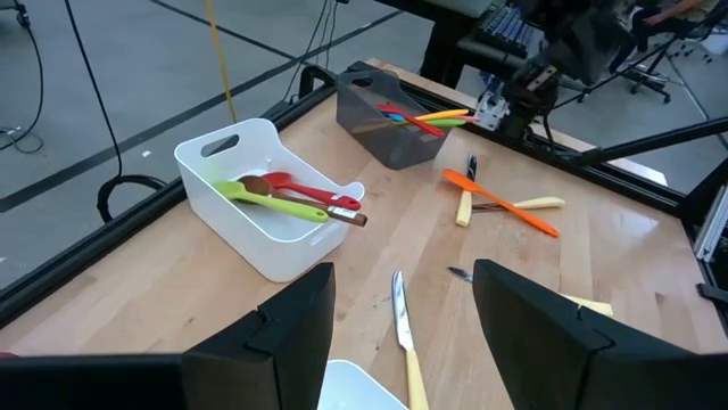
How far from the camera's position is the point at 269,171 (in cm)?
52.2

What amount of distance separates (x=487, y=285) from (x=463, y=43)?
1.027 metres

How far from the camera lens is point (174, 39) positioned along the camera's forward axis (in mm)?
2575

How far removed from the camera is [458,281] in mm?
466

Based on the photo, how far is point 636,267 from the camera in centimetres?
56.3

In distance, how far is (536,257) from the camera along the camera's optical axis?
0.530m

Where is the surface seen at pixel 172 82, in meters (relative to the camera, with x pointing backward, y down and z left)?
(-2.185, -0.751, 1.163)

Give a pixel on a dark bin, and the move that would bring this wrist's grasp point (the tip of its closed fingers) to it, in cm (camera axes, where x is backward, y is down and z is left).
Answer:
(391, 129), offset (-46.0, -14.1, -2.9)

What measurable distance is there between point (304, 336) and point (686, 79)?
17.600 feet

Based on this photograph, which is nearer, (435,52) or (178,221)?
(178,221)

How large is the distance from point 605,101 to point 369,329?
3826mm

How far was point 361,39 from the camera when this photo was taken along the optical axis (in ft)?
10.156

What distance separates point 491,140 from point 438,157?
0.532 feet

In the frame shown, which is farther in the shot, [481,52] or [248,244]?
[481,52]

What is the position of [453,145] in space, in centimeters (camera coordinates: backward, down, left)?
(-71.1, -12.2, -16.7)

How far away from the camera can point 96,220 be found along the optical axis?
4.665 ft

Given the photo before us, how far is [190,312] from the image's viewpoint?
364 millimetres

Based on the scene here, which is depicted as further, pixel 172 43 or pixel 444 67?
pixel 172 43
